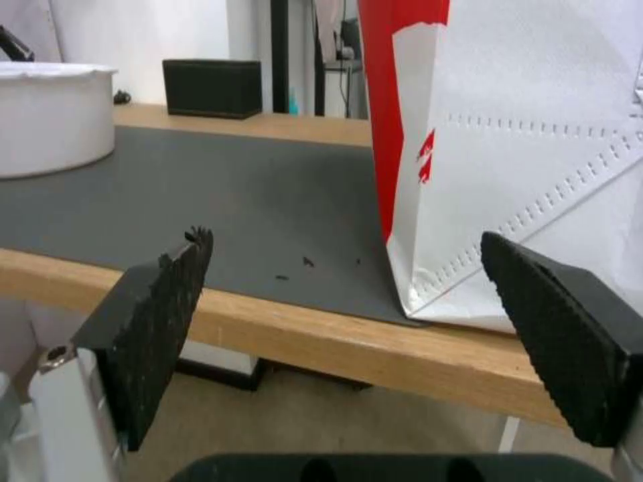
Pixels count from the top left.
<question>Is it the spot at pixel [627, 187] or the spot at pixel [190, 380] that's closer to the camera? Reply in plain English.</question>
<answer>The spot at pixel [627, 187] sits closer.</answer>
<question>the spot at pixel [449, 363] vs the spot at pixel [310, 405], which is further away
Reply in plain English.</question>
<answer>The spot at pixel [310, 405] is the more distant one.</answer>
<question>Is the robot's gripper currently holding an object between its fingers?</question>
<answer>No, it is empty.</answer>
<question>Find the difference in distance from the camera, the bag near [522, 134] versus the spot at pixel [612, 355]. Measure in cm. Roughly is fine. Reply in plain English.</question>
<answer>The bag near [522, 134] is farther by 11 cm.</answer>
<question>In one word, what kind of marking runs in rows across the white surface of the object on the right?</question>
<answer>Perforations</answer>
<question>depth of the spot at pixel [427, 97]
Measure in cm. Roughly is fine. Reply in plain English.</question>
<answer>It's about 19 cm away.</answer>
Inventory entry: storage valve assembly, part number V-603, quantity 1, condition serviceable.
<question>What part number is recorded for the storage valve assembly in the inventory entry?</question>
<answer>V-603</answer>
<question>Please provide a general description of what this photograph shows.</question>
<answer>A gripper with two black fingers is open in front of a wooden-edged table bearing a dark grey mat, a white round container, a black box-like object and a white and red bag.</answer>
